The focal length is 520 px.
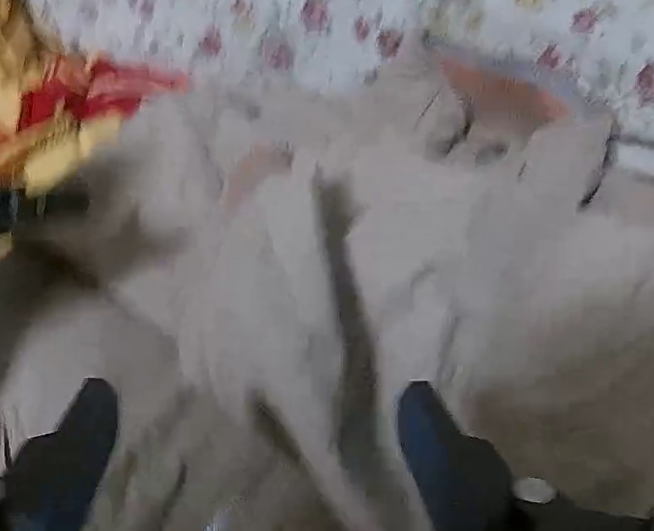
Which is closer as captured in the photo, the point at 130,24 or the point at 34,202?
the point at 34,202

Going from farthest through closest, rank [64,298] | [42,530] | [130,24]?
[130,24], [64,298], [42,530]

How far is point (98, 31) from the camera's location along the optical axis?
0.491 meters

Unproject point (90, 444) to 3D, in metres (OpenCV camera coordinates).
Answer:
(-0.044, 0.034, 0.087)

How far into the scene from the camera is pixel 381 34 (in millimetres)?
357

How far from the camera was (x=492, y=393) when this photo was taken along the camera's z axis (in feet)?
0.704

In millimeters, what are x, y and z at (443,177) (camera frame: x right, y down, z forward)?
(69, -51, 296)

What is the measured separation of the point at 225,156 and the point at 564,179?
0.734 ft

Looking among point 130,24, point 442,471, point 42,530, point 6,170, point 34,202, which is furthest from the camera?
point 130,24

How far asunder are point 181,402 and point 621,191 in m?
0.274

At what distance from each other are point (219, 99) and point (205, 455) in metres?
0.277

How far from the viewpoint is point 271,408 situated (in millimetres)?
209

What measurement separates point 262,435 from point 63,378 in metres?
0.104

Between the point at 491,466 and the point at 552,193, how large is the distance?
0.224 meters

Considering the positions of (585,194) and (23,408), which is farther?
(585,194)

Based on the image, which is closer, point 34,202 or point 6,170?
point 34,202

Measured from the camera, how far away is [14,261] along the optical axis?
287 mm

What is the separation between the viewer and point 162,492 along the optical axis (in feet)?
0.625

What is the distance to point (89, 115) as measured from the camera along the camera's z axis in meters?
0.454

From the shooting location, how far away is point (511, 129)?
12.82 inches

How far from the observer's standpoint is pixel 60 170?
375 millimetres

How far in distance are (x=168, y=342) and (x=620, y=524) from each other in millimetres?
214

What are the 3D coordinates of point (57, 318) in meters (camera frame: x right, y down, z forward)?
(-0.145, 0.030, 0.254)
